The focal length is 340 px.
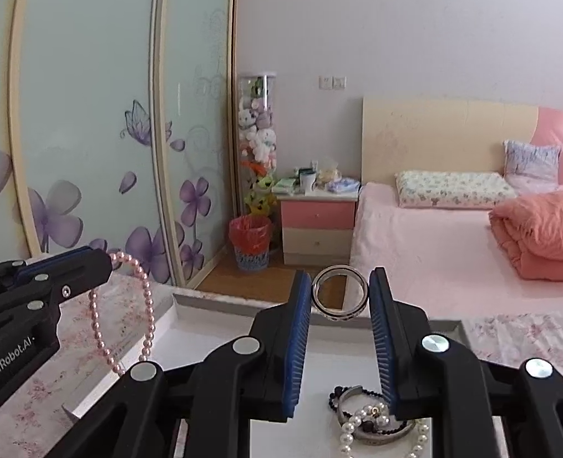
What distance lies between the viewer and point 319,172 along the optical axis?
7.042 feet

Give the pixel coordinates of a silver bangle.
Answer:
(340, 294)

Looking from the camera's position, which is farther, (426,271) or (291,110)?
(291,110)

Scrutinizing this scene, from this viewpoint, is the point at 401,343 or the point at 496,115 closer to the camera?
the point at 401,343

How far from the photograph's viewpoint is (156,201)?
158.3 centimetres

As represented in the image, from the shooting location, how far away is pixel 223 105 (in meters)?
2.130

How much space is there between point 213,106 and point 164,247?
36.14 inches

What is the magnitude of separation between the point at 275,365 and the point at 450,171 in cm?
216.1

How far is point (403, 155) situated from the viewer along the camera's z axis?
6.505ft

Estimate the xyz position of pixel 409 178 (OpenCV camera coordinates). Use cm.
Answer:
(71.8, -28.0, 181.8)

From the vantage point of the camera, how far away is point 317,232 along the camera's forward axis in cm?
200.2

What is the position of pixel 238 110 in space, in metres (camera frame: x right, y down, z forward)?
(-0.291, -0.747, 2.103)

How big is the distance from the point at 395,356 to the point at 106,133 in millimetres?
1404

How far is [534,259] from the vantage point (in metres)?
0.893

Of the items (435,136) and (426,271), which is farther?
(435,136)

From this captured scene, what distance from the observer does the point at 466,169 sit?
1892 millimetres

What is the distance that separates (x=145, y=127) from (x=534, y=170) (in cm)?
217.0

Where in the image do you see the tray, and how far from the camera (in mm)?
[208,302], 386 mm

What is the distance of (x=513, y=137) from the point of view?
174.3cm
